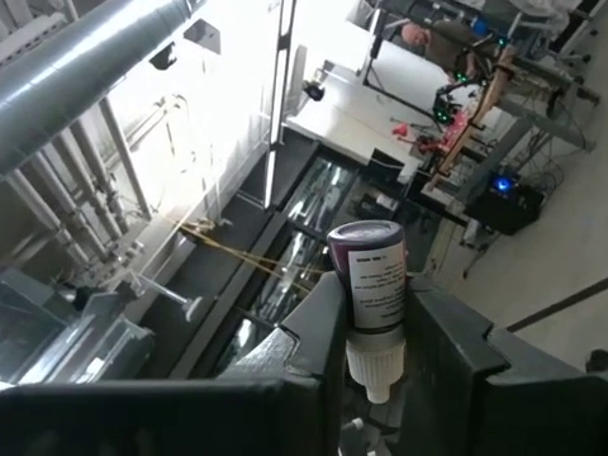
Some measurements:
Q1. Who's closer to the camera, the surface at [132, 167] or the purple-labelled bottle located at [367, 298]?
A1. The purple-labelled bottle located at [367, 298], I think.

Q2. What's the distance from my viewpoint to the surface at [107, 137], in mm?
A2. 2846 mm, roughly.

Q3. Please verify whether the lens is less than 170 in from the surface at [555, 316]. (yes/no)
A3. yes

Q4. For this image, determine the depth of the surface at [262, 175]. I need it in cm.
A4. The camera is 491.9 cm from the surface at [262, 175].

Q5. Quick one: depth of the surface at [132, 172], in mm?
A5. That's 3135 mm.

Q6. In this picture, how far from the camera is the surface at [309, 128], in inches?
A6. 190.5 in.

